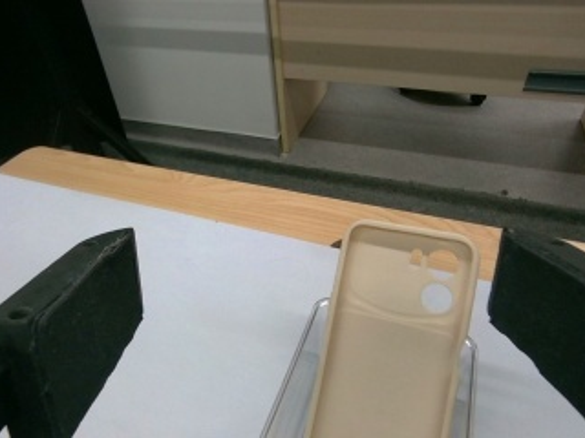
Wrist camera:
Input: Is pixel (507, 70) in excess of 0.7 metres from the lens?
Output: Yep.
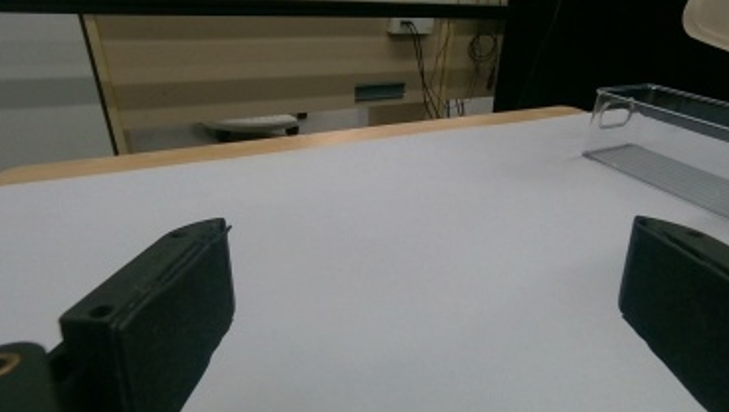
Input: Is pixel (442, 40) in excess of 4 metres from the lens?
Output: Nope.
